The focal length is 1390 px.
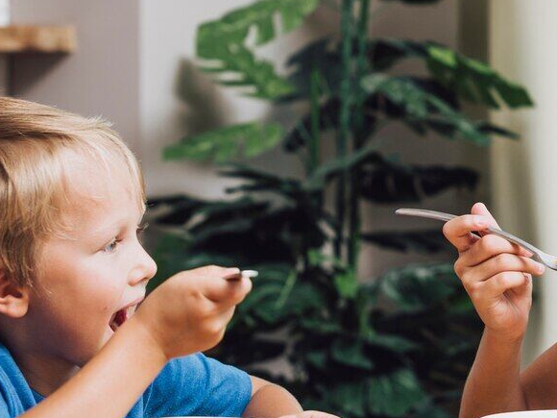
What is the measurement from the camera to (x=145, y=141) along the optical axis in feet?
9.25

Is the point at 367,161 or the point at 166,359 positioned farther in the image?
the point at 367,161

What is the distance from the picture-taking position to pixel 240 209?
107 inches

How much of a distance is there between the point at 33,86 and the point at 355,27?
2.38ft

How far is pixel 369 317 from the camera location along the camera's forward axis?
2.80 meters

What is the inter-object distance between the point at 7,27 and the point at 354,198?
0.81 meters

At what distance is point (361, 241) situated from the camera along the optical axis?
3083 mm

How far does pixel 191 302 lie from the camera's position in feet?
3.74

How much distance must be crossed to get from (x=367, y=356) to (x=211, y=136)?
51 cm

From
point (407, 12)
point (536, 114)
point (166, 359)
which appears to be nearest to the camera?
point (166, 359)

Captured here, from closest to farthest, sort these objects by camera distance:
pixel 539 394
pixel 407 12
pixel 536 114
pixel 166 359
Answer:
pixel 166 359 → pixel 539 394 → pixel 536 114 → pixel 407 12

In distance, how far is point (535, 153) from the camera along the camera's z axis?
2.60m

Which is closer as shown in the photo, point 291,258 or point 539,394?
point 539,394

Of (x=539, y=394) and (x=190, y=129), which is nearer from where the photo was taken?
(x=539, y=394)

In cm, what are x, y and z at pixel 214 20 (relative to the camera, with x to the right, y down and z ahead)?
(-13, -38, 281)

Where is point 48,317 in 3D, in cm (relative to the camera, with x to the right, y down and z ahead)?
(-22, 10, 137)

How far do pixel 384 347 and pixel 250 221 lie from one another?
35 cm

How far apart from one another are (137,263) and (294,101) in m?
1.65

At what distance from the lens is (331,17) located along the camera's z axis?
10.1ft

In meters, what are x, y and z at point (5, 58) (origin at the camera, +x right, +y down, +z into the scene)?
(-0.61, -0.34, 3.15)

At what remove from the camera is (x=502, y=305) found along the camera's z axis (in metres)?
1.48

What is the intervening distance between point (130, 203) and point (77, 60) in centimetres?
165

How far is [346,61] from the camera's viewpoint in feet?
9.10
